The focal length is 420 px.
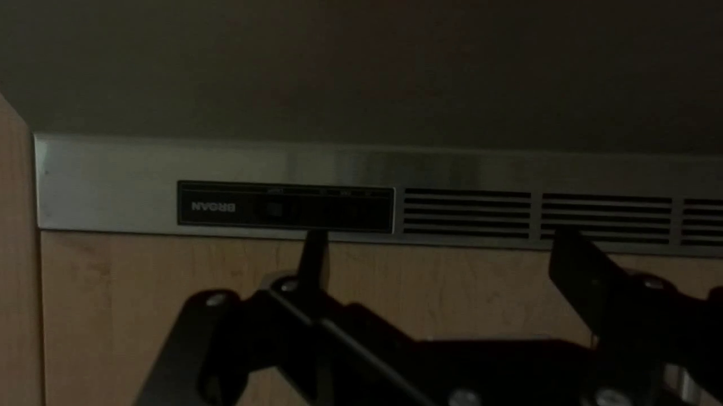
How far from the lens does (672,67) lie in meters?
0.177

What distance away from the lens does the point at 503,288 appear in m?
0.274

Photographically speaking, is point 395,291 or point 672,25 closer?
point 672,25

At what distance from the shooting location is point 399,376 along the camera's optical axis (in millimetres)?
75

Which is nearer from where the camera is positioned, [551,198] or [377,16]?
[377,16]

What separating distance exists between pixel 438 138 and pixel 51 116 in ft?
0.768

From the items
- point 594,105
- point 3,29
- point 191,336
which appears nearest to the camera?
point 191,336

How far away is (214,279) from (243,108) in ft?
0.400

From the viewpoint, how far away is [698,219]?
262 mm

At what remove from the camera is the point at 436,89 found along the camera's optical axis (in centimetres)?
20.2

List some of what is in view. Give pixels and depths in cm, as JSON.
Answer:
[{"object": "black control panel marked BROAN", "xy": [236, 205], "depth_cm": 27.6}]

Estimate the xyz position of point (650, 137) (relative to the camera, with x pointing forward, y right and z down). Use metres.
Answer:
(0.238, 0.166, -0.038)

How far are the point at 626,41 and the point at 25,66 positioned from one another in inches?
10.55

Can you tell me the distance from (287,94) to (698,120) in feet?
0.706

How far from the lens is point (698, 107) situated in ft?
0.673

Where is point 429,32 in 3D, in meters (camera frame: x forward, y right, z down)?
(0.164, 0.027, -0.068)

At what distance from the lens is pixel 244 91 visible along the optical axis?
0.214 m

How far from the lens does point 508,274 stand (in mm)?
273
